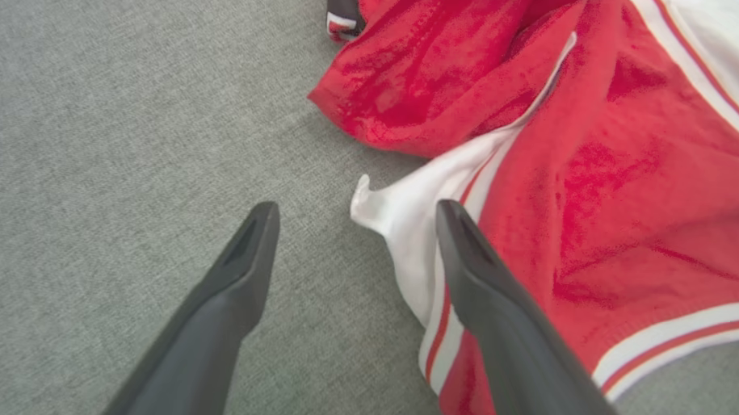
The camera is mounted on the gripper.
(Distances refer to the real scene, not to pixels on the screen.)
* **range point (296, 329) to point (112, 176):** 0.084 m
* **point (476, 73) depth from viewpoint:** 0.135 m
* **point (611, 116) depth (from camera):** 0.174 m
